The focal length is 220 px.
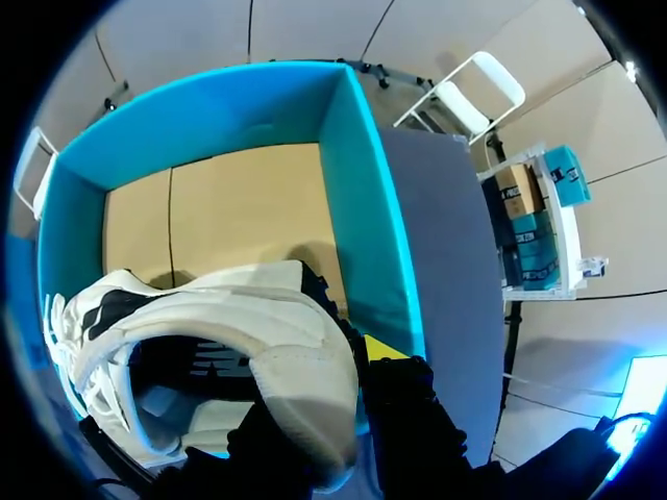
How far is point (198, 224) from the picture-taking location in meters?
0.218

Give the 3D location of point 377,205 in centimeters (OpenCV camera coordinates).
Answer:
(2.1, -3.6, 15.4)

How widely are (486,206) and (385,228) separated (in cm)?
34.1

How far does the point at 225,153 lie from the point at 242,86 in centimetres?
11.6

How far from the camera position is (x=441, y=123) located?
146.2 centimetres

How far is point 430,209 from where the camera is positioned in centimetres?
32.0

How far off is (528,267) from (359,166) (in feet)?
4.113

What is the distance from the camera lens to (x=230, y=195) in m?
0.233

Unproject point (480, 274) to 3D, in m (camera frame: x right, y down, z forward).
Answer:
(0.238, 0.033, 0.341)

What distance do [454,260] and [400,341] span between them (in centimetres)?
22.5

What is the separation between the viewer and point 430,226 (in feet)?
1.038

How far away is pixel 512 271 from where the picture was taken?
104.0cm

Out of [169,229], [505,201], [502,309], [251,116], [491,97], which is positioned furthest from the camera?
[491,97]

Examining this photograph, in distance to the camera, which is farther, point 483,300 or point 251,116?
point 483,300

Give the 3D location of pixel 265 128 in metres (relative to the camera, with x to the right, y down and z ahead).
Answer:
(-0.097, -0.150, 0.213)

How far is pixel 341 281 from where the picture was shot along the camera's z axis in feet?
0.860

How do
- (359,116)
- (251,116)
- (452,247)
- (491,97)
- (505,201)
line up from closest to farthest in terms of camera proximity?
1. (359,116)
2. (251,116)
3. (452,247)
4. (505,201)
5. (491,97)

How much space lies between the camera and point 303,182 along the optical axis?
26.1 centimetres

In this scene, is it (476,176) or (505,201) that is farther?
(505,201)

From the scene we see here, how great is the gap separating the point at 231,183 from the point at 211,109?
0.331 feet

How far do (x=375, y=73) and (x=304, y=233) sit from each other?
6.037ft

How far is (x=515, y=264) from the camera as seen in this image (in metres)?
1.014

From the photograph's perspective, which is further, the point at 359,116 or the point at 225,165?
the point at 225,165
